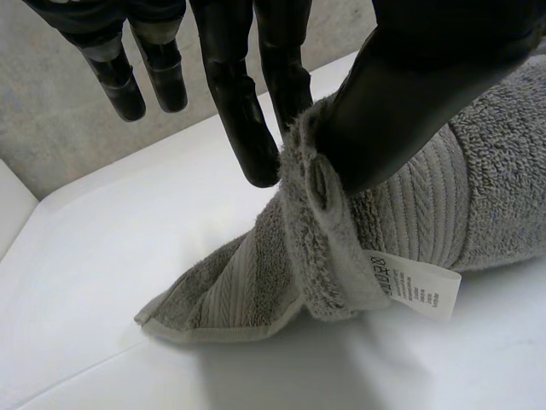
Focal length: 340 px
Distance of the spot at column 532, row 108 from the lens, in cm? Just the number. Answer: 14.7
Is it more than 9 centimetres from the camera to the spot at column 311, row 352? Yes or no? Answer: Yes.
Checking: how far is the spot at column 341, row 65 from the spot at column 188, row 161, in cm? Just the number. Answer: 40.8
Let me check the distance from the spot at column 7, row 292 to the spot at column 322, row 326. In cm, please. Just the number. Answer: 39.0
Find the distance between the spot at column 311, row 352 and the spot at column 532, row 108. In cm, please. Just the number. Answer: 16.3
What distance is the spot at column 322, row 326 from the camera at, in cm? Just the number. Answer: 20.2
